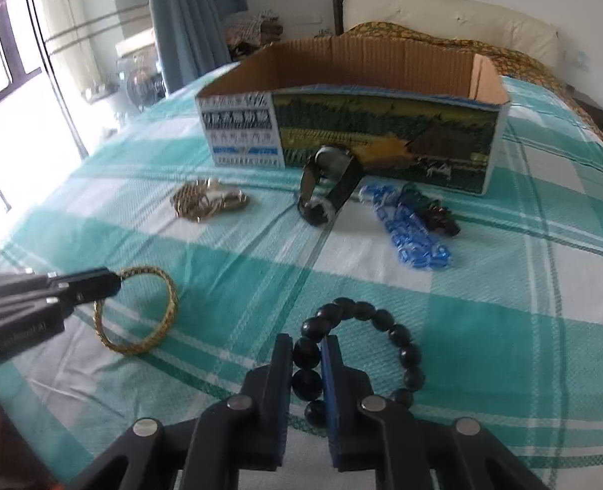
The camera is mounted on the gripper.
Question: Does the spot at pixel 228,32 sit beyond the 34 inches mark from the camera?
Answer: Yes

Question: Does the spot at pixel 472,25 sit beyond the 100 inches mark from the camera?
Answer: No

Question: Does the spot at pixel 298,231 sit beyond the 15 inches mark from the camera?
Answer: No

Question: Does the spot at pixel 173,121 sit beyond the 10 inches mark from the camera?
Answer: Yes

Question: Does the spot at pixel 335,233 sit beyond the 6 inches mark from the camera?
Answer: Yes

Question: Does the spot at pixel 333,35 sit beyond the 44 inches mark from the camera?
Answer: Yes

